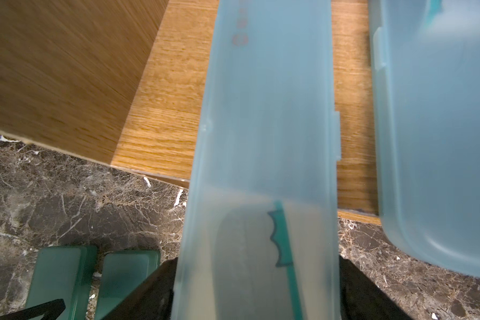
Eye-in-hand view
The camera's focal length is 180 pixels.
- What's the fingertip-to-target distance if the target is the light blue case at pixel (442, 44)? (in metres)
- 0.152 metres
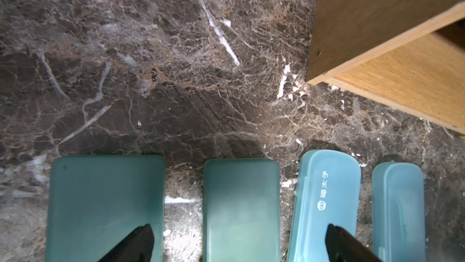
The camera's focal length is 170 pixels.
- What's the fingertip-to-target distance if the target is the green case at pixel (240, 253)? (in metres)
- 0.064 metres
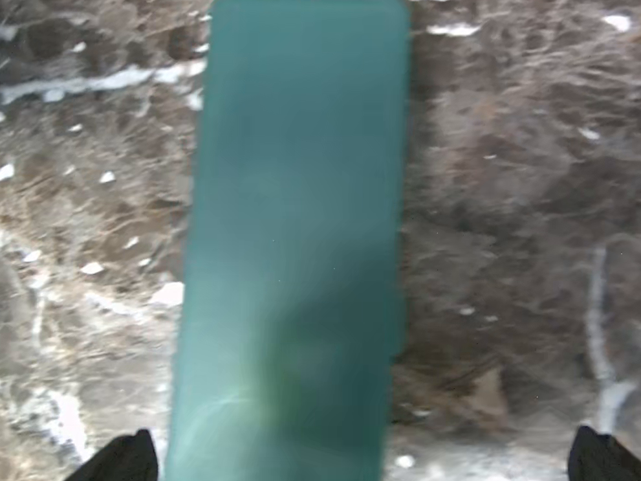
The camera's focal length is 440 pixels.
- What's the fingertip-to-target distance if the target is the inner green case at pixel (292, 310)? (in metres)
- 0.050 metres
